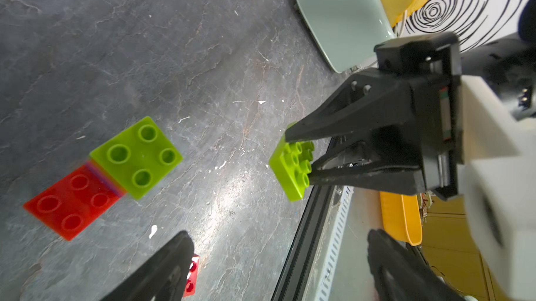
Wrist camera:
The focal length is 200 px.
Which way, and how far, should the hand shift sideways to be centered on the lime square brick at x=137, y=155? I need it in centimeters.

7.8 cm to the left

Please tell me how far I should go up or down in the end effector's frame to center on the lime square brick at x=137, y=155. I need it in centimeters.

2.6 cm up

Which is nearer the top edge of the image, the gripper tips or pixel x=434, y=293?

the gripper tips

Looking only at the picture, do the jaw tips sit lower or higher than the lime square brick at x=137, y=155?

lower

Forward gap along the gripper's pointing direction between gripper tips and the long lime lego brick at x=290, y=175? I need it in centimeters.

~3.8 cm

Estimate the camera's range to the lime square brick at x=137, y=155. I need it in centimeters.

~10.7 cm

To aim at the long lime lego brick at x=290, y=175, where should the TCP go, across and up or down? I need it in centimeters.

0.6 cm to the right, 0.4 cm up

